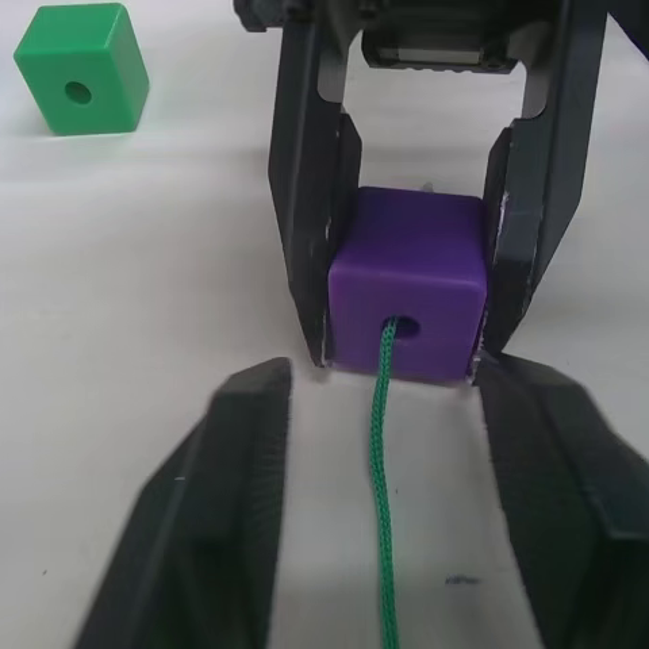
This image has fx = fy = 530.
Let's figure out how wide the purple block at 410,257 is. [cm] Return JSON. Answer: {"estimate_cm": 2.9}
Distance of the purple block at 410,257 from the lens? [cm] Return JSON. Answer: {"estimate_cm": 10.3}
